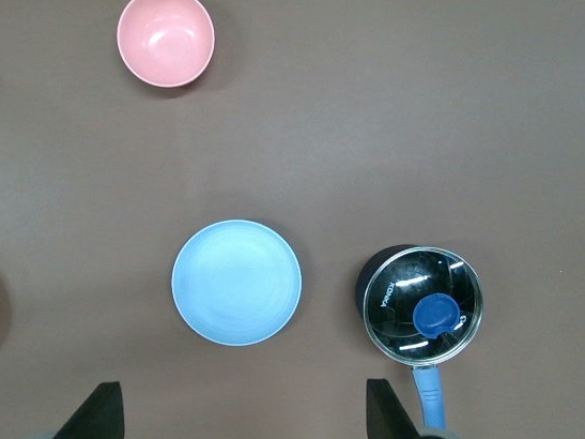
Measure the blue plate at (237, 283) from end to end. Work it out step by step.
Physical size ≈ 20.2 cm
Endpoints: (171, 283), (302, 283)
Size in pixels = 302 - 171 = 131 px
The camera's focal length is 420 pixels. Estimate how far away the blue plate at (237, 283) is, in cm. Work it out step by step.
Distance from the camera = focal length × physical size / size in pixels = 420 × 20.2 / 131 = 64.8 cm
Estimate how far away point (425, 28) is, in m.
0.625
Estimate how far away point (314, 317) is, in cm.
66.5
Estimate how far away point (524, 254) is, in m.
0.659
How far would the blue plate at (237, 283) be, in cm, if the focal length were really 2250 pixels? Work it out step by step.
Distance from the camera = focal length × physical size / size in pixels = 2250 × 20.2 / 131 = 346.9 cm
